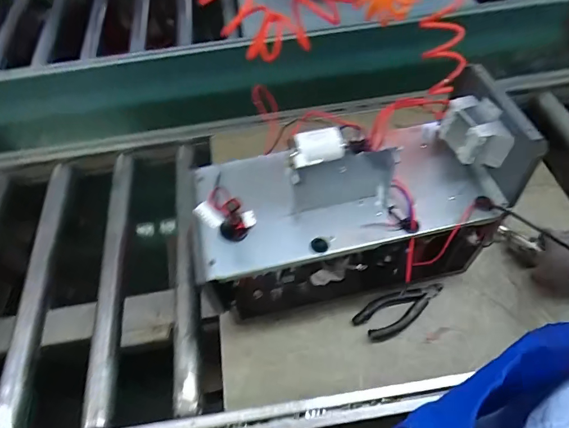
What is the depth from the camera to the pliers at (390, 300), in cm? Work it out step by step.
Opposite edges: (367, 335), (442, 283)
Actual span parallel to the image plane ≈ 15.4 cm
Span in the image = sqrt((442 - 367)^2 + (335 - 283)^2) = 91 px
Focal length ≈ 390 px
Depth = focal length * actual span / span in the image = 390 * 15.4 / 91 = 66.0 cm
